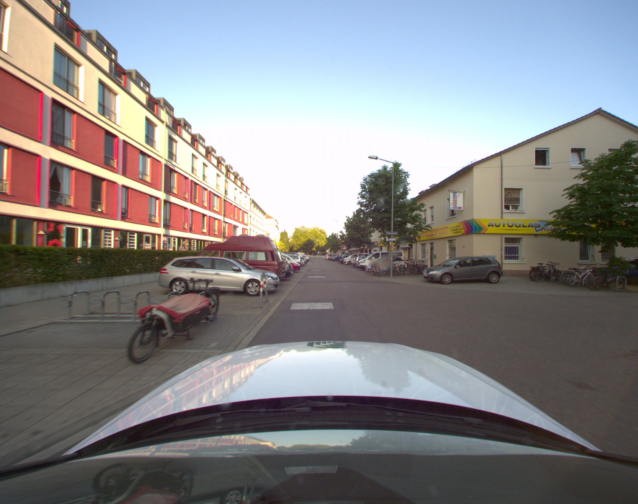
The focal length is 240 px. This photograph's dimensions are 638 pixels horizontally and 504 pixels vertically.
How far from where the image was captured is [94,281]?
29.8 ft

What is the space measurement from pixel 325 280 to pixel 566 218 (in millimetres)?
15392

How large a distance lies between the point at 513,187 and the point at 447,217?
4.81 meters

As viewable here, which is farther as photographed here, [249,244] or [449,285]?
[449,285]

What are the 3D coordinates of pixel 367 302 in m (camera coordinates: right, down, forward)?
(1.48, 1.71, 8.03)

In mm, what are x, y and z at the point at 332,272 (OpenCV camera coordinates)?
(839, 2056, 22600)

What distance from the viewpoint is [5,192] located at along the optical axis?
11.9 m

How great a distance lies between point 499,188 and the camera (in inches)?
667

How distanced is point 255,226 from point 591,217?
5569 cm

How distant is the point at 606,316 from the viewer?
6.39 metres

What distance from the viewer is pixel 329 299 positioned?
8.45 metres

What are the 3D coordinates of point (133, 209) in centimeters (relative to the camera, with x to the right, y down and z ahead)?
(-1579, -336, 1979)

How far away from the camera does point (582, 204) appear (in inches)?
543

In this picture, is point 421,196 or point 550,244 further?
point 421,196

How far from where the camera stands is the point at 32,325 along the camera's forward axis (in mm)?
5021

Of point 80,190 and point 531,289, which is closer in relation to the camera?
point 531,289

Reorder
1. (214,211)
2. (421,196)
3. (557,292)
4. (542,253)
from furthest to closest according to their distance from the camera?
(214,211) → (421,196) → (542,253) → (557,292)

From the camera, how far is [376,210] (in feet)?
65.7

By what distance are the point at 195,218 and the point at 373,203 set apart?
22.3 meters

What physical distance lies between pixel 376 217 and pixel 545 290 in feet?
36.0

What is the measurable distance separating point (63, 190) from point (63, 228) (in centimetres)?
326

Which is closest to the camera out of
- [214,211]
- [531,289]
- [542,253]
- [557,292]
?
[557,292]

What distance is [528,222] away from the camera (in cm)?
1678
